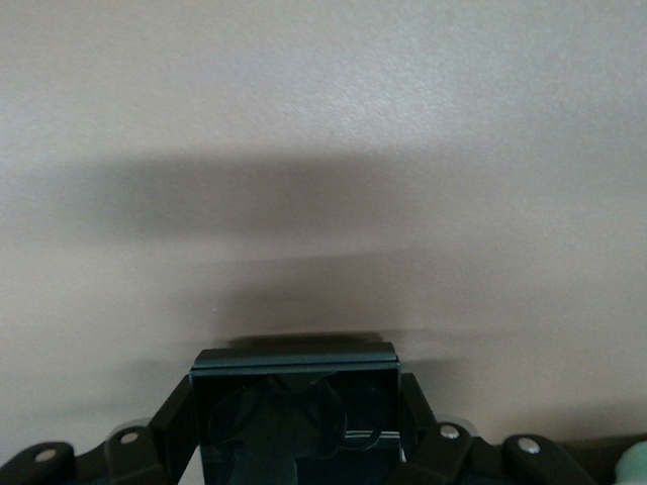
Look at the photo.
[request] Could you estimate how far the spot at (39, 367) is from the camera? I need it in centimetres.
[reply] 15.6 cm
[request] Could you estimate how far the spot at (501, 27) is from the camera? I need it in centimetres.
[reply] 12.5 cm
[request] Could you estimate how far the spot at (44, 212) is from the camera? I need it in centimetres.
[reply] 14.0 cm
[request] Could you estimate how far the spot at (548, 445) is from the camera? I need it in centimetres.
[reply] 9.9 cm
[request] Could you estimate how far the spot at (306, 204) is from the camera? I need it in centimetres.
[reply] 14.0 cm
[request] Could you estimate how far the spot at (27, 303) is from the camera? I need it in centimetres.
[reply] 14.9 cm
